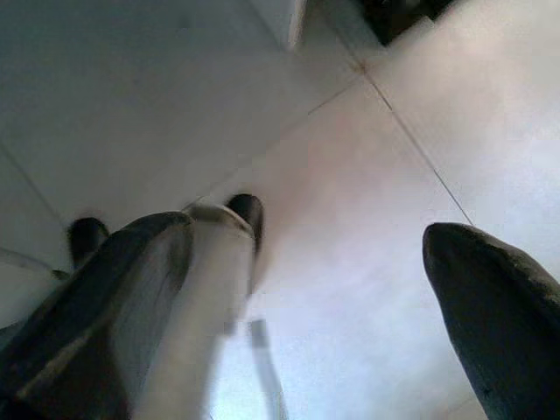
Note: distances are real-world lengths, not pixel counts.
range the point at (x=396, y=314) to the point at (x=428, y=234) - 59.9 cm
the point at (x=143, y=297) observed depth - 7.2 cm
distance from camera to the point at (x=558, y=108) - 64.0 cm
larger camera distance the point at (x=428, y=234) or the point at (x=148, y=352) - the point at (x=428, y=234)
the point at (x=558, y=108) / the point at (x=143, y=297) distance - 80.3 cm
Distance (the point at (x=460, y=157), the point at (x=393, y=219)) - 17.0 cm
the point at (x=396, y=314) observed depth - 64.5 cm
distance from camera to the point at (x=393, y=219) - 63.4 cm
